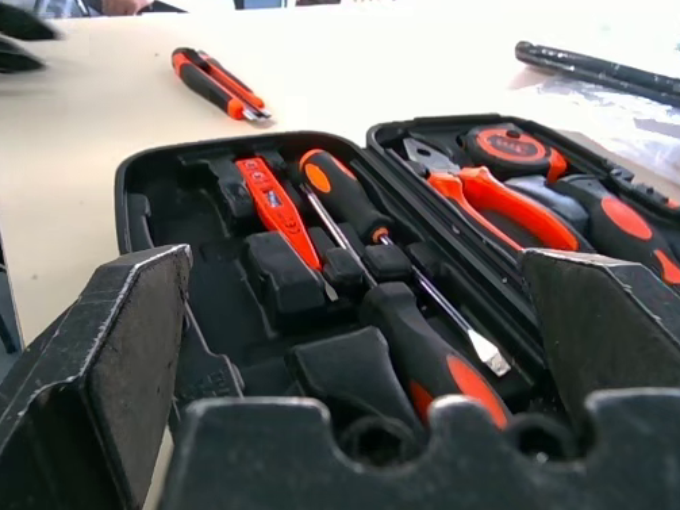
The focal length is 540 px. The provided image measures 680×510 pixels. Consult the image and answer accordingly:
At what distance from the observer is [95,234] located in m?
0.28

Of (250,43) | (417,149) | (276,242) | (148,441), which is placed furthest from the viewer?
(250,43)

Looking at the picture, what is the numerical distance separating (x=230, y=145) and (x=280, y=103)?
7.07 inches

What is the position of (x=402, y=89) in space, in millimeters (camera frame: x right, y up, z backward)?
(60, 160, -520)

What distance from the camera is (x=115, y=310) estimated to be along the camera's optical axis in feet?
0.22

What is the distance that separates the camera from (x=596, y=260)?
0.08 metres

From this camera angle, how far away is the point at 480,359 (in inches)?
7.82

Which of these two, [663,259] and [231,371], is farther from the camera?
[663,259]

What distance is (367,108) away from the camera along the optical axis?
1.543ft

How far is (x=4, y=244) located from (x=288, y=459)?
0.27m

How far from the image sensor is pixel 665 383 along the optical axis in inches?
2.47

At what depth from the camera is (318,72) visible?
0.54 m

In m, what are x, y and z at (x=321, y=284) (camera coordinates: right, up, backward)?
(-0.008, -0.012, -0.219)

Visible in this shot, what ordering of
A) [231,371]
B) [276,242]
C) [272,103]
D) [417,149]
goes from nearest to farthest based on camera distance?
1. [231,371]
2. [276,242]
3. [417,149]
4. [272,103]

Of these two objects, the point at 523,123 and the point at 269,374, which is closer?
the point at 269,374

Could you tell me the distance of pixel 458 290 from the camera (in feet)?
0.74

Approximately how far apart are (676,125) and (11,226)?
0.47m

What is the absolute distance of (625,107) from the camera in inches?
18.54

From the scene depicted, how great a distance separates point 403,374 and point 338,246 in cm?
7.7

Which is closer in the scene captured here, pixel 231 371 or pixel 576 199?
pixel 231 371

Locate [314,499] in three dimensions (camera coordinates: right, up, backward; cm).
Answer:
(-0.2, -2.0, -4.4)

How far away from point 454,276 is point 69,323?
18.3 centimetres

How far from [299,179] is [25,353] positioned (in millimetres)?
243
